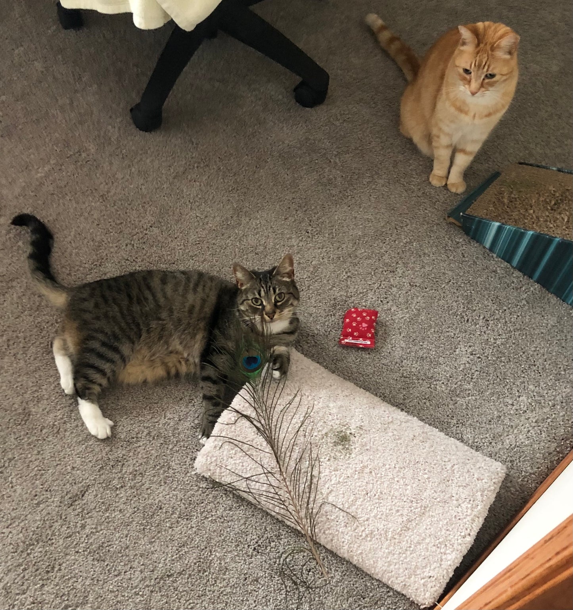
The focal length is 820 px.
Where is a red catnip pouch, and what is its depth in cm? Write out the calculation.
Position in the image: (359, 327)
Edge pixels: (351, 345), (367, 309)
Size in pixels = √((367 - 351)² + (345 - 309)²) = 39 px
True size ≈ 7.3 cm
Depth = focal length × true size / size in pixels = 820 × 7.3 / 39 = 153.5 cm
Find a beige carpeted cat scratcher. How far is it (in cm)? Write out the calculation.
Position in the image: (375, 480)
Edge pixels: (236, 398), (473, 539)
Size in pixels = √((473 - 236)² + (539 - 398)²) = 276 px
True size ≈ 44.0 cm
Depth = focal length × true size / size in pixels = 820 × 44.0 / 276 = 130.7 cm
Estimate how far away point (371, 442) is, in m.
1.334
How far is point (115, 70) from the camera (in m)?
1.873
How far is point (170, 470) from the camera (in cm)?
137.2
